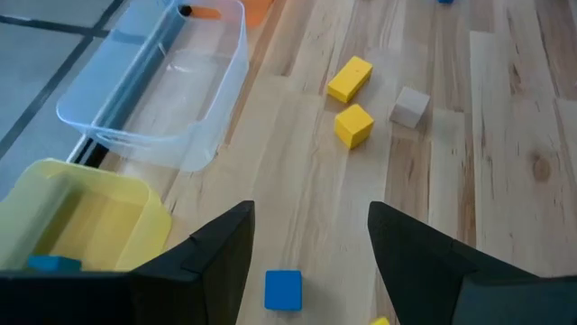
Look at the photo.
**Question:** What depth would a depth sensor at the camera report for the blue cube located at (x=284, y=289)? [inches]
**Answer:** It's 9.3 inches away.

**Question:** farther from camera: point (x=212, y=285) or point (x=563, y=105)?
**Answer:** Point (x=563, y=105), I'd say.

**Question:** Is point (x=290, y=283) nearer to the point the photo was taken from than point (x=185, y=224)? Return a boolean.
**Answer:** true

